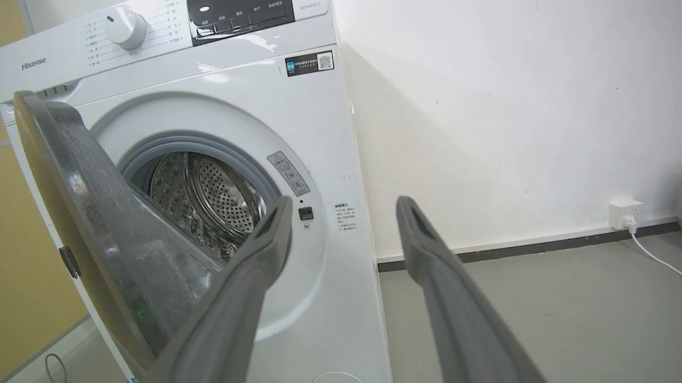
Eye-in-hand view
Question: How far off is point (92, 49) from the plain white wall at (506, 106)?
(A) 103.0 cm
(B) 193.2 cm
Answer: (A) 103.0 cm

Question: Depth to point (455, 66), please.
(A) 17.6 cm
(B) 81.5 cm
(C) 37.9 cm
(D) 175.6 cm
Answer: (B) 81.5 cm

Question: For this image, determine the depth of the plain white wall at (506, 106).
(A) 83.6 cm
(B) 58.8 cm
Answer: (A) 83.6 cm

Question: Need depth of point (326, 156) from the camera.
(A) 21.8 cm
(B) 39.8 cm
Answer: (B) 39.8 cm

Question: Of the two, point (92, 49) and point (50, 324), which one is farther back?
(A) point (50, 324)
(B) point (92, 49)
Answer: (A) point (50, 324)

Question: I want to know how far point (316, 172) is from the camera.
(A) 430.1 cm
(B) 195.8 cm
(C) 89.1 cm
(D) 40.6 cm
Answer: (D) 40.6 cm

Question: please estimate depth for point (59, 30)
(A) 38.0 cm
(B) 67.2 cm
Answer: (A) 38.0 cm

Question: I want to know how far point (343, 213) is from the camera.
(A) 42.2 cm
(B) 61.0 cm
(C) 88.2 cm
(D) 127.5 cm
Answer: (A) 42.2 cm

